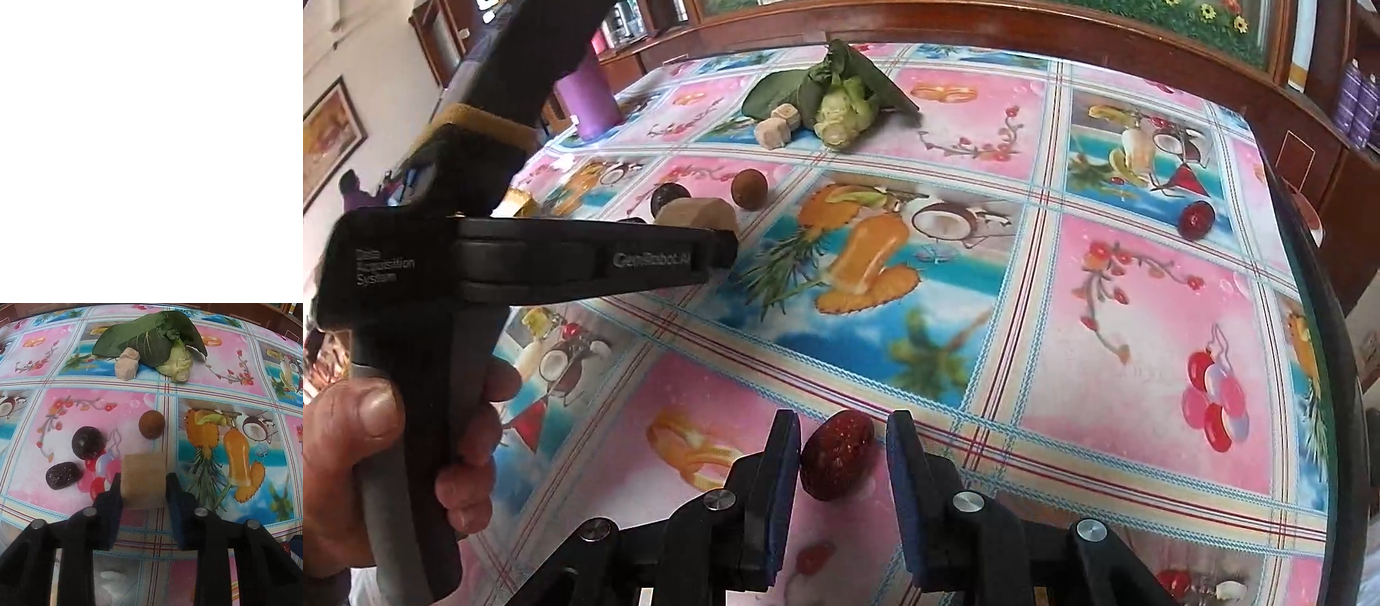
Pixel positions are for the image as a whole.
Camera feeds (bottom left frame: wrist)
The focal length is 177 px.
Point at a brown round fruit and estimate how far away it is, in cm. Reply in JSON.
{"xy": [151, 424], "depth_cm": 13.5}
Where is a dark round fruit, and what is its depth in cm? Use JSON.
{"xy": [88, 442], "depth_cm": 12.4}
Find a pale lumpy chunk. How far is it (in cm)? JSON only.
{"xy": [126, 365], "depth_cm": 17.5}
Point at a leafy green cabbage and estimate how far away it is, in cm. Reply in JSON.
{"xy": [161, 347], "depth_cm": 15.9}
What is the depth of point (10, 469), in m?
0.13
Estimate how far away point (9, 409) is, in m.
0.16
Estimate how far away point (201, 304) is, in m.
0.77
